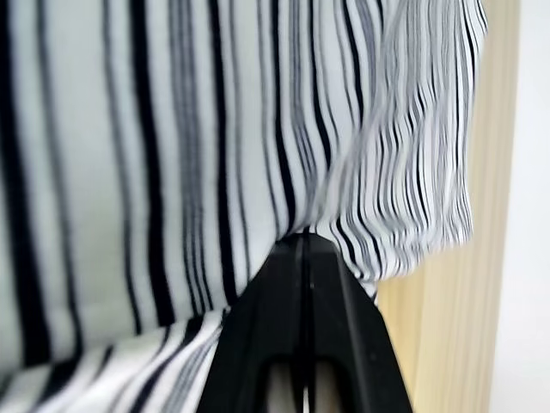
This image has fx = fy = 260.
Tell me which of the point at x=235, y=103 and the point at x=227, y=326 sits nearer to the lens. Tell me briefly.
The point at x=227, y=326 is closest.
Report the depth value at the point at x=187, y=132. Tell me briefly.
Depth: 7.9 cm.
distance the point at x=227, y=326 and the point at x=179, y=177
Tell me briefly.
The distance is about 4.6 cm.
